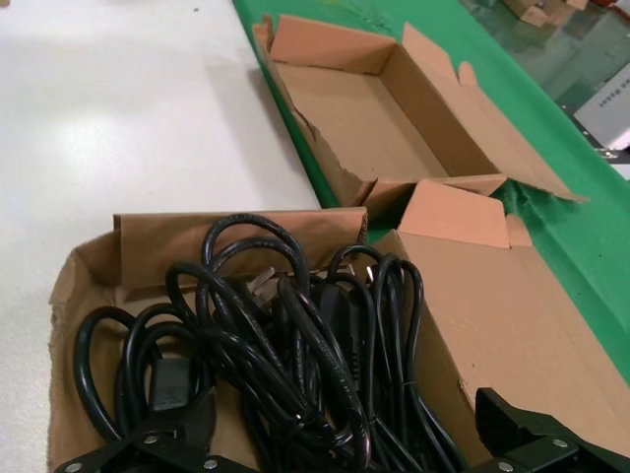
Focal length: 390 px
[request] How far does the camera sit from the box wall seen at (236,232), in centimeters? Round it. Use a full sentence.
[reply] Along the camera's viewing axis, the box wall seen at (236,232) is 24 centimeters out.
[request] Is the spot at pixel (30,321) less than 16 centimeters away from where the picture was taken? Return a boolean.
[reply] False
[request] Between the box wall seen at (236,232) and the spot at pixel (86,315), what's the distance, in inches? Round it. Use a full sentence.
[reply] The distance of the box wall seen at (236,232) from the spot at pixel (86,315) is about 4 inches.
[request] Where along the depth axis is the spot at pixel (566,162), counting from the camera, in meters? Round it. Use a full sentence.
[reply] The range from the camera to the spot at pixel (566,162) is 0.61 meters.
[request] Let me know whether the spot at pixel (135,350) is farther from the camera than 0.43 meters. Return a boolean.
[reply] False
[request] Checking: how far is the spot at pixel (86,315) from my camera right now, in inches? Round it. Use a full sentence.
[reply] The spot at pixel (86,315) is at a depth of 8 inches.
